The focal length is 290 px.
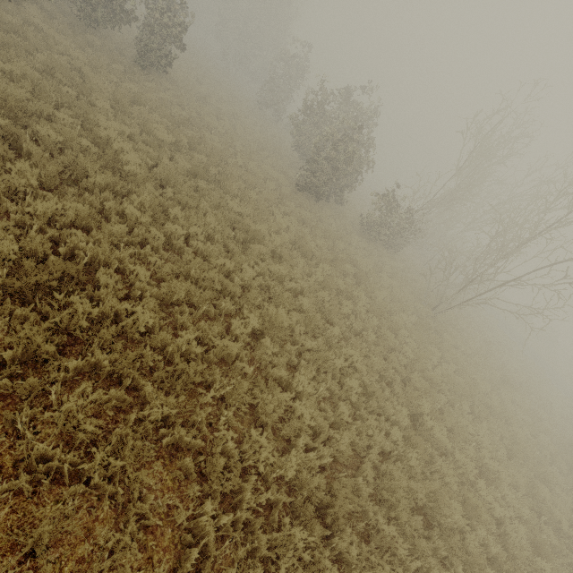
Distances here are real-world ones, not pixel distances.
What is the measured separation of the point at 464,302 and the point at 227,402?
14.2 m

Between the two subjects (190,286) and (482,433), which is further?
(482,433)

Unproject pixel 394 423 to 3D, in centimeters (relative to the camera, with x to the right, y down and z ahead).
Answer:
(294, 375, 781)

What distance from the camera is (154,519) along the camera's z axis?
3627mm

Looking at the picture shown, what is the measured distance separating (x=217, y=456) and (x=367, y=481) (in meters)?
3.76

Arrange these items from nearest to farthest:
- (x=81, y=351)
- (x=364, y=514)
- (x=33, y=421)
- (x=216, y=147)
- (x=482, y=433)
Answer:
1. (x=33, y=421)
2. (x=81, y=351)
3. (x=364, y=514)
4. (x=482, y=433)
5. (x=216, y=147)

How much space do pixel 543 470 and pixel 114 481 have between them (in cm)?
1399

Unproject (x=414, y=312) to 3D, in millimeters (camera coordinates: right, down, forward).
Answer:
(6846, 1360, 15266)

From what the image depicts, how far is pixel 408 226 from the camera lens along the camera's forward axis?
1992cm

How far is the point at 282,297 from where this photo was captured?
310 inches

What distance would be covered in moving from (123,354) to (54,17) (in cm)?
1836

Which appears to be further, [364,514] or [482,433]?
[482,433]

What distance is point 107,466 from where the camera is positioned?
372cm

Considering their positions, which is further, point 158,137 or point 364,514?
point 158,137

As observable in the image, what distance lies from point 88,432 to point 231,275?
4885mm

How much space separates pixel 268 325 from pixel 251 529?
3.79 meters

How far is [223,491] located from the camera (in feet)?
13.5

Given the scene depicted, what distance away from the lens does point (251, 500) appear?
4.21 m

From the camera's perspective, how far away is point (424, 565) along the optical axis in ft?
16.4

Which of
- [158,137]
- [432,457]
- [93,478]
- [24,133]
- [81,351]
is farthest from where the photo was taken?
[158,137]

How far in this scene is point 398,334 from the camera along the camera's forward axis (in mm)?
11805

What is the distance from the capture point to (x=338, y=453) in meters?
5.93

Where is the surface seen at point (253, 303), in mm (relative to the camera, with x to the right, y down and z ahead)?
(-891, 476, 7809)
